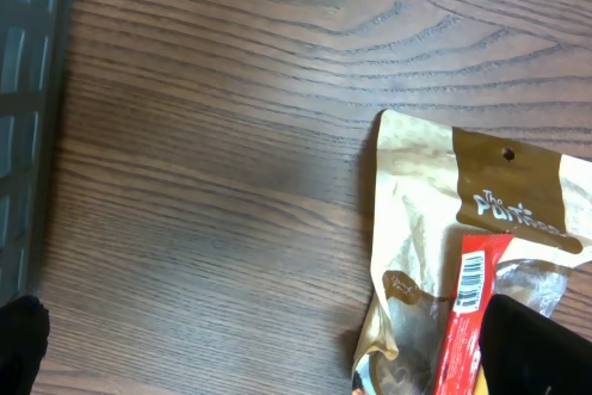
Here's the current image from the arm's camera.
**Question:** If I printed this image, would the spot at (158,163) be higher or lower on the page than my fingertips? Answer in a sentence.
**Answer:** The spot at (158,163) is higher in the image.

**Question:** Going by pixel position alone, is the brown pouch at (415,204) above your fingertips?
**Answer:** Yes.

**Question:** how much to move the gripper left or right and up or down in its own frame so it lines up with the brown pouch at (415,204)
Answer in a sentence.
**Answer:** To center the brown pouch at (415,204) on the tool axis, the gripper moves 0.087 m right and 0.032 m down.

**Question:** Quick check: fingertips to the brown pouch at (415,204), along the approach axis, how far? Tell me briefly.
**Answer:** Approximately 0.113 m.

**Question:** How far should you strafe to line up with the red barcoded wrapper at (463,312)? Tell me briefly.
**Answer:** About 0.049 m right, I think.

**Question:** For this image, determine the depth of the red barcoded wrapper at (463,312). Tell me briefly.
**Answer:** Around 0.090 m.

